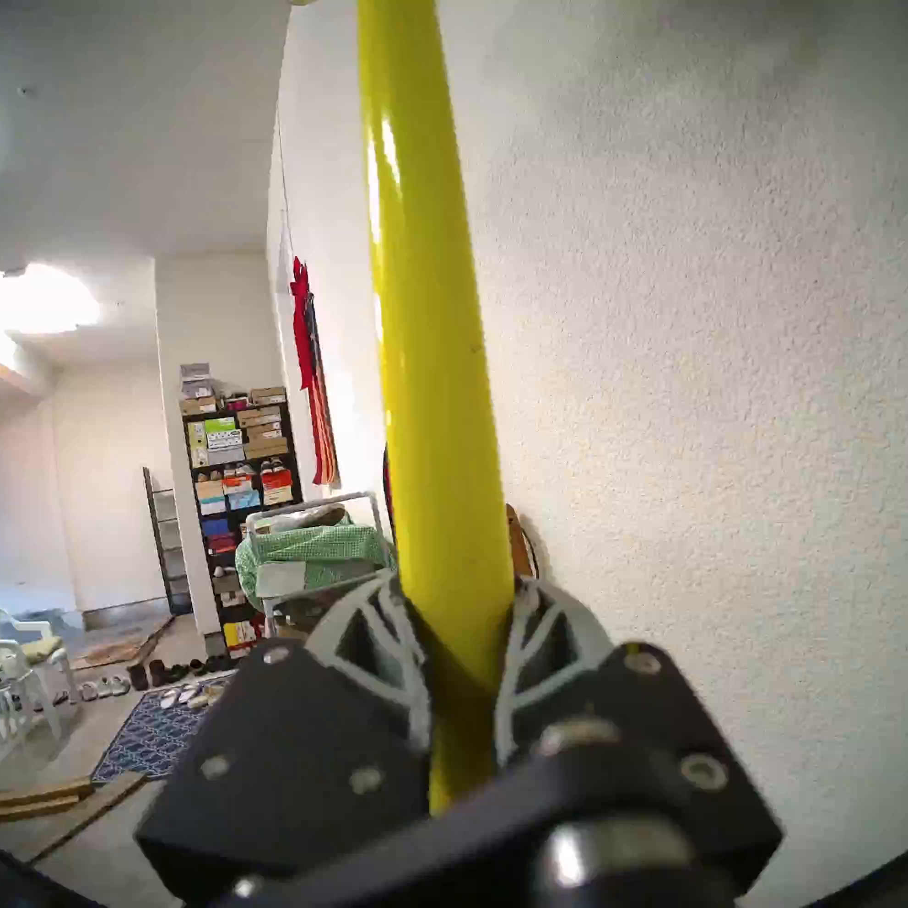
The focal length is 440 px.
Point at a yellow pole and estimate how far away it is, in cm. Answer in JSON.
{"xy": [443, 449], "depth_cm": 9.5}
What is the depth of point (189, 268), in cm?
339.3
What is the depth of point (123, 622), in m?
4.579
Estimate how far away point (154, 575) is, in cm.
485.1
